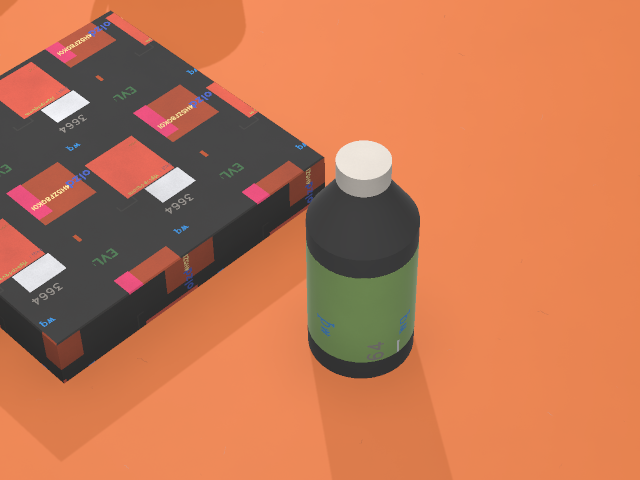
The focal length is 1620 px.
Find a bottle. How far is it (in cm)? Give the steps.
Pixel: (362, 266)
Opposite edges: (306, 259), (417, 259)
Size in the image = 417 - 306 = 111 px
True size ≈ 6.1 cm
Distance from the camera = focal length × true size / size in the image = 1620 × 6.1 / 111 = 89.0 cm
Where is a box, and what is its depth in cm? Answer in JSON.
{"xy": [128, 189], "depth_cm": 99.7}
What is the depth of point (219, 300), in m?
0.983
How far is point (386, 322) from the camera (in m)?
0.909
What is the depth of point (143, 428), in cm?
91.7
